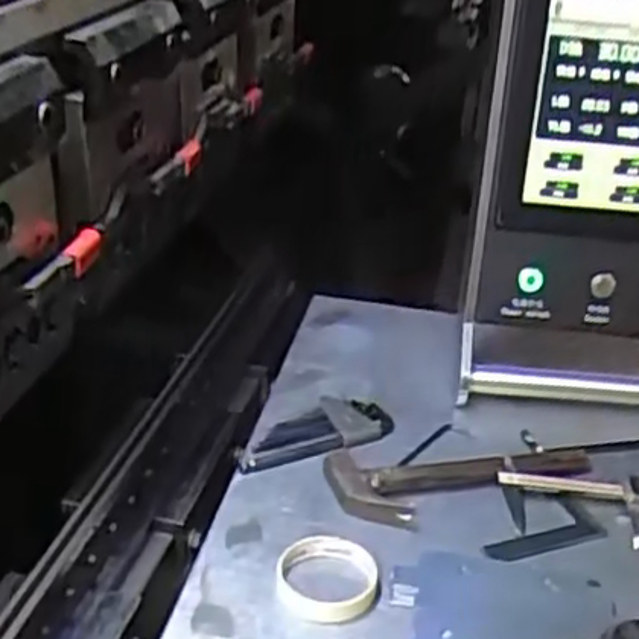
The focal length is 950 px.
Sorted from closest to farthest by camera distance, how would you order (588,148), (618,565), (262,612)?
(262,612) → (618,565) → (588,148)

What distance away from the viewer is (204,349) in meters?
1.053

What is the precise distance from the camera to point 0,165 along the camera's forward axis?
1.780 ft

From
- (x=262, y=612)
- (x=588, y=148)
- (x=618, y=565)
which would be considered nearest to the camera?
(x=262, y=612)

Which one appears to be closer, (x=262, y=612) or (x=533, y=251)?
(x=262, y=612)

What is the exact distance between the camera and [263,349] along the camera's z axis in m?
1.137

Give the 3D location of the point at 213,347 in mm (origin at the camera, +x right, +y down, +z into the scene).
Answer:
(-116, 35, 1064)

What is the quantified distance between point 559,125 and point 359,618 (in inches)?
20.55

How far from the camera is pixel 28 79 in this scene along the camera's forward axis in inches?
21.47

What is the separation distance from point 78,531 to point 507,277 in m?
0.499

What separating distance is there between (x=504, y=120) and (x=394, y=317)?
293 millimetres

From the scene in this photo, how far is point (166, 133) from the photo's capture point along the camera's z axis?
2.572 feet

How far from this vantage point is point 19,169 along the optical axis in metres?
0.559

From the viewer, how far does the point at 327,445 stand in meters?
0.936

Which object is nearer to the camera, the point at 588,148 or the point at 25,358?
the point at 25,358

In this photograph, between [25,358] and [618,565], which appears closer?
[25,358]

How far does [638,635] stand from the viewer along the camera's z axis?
46.7 cm

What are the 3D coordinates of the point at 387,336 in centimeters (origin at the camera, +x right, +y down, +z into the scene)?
(8.0, 2.4, 111.1)

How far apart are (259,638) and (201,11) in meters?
0.495

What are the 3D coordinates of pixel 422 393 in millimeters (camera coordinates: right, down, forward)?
(111, 82, 1016)

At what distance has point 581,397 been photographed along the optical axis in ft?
3.316

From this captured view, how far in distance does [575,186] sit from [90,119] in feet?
1.717

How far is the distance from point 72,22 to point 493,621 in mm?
515
